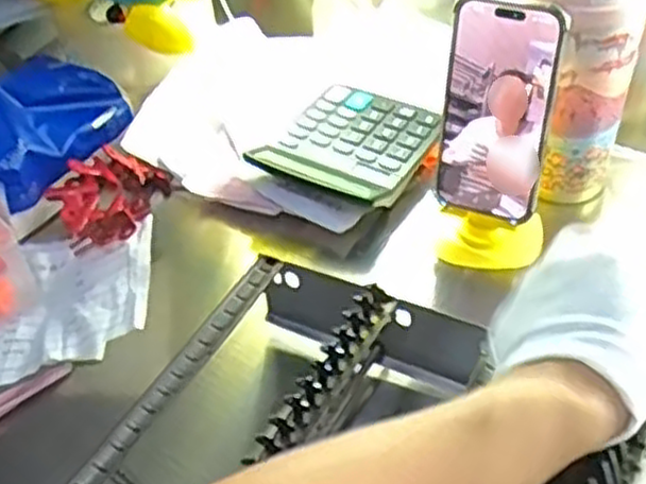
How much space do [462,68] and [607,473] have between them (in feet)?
0.962

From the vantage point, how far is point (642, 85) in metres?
0.682

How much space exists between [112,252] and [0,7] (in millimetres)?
338

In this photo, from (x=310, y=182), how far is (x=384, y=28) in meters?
0.198

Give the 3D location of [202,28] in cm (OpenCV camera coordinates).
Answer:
(-10.7, -19.1, 73.4)

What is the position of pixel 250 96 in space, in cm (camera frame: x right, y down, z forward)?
(-6.5, -13.0, 73.0)

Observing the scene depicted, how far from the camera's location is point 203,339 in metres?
0.451

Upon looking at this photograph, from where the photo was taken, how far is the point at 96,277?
1.855 feet

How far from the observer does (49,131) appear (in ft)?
2.079

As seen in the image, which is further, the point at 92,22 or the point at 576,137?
the point at 92,22

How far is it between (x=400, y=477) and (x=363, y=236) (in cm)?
36.6

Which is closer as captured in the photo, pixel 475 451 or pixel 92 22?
pixel 475 451

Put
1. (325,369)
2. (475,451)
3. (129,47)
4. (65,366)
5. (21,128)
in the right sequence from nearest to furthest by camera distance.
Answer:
(475,451) → (325,369) → (65,366) → (21,128) → (129,47)

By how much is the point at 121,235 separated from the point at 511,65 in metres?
0.292

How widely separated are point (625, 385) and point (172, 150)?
45.6 cm

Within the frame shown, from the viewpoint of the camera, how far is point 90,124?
66.1cm

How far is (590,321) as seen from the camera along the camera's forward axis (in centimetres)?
33.9

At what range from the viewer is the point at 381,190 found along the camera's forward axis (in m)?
0.611

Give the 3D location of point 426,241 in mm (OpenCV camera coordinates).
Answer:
(86, 0, 673)

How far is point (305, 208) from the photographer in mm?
626

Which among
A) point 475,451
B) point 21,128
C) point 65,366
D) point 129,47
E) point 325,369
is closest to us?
point 475,451

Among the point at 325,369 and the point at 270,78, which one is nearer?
the point at 325,369

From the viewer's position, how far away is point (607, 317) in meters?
0.339
